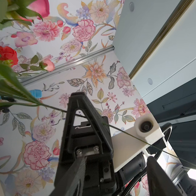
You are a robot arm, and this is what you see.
Do we move right or left to line up with the thin green stem @ (133, 136)?
A: right
B: left
A

How far does the camera sit from the thin green stem @ (133, 136)?
A: 3.3 inches
B: 7.1 inches
C: 15.4 inches
B

